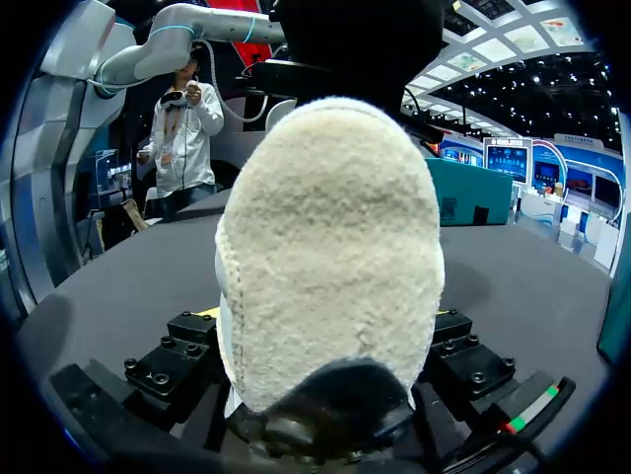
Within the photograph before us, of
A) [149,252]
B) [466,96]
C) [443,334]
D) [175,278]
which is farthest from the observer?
[466,96]

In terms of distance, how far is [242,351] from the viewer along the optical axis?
4.6 cm

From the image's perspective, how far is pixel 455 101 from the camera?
4.291 metres

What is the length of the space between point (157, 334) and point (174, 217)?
0.406 m

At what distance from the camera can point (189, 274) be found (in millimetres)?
201

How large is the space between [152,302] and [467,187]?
1.832 ft

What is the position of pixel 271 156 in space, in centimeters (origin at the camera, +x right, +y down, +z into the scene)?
(-1.1, -1.7, 4.7)

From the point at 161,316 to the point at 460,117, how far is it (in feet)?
24.360

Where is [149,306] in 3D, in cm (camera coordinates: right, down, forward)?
(-15.5, 7.2, 13.6)

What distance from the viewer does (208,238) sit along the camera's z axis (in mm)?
309

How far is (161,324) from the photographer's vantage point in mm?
120

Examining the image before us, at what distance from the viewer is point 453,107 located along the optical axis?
463.1cm

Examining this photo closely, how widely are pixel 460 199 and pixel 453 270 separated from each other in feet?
0.799

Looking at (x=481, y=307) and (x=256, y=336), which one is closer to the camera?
(x=256, y=336)

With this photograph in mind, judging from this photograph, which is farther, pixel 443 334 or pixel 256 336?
pixel 443 334

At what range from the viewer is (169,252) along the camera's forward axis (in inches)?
9.77

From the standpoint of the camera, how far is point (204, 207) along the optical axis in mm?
531

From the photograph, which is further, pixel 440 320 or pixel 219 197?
pixel 219 197

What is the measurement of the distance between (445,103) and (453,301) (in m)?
6.990

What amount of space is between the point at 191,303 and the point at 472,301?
0.859 feet

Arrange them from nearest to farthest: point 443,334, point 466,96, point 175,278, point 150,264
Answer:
point 443,334 < point 175,278 < point 150,264 < point 466,96

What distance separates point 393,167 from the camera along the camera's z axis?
46 millimetres

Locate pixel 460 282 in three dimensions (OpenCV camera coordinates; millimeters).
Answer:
(158, 60, 185)
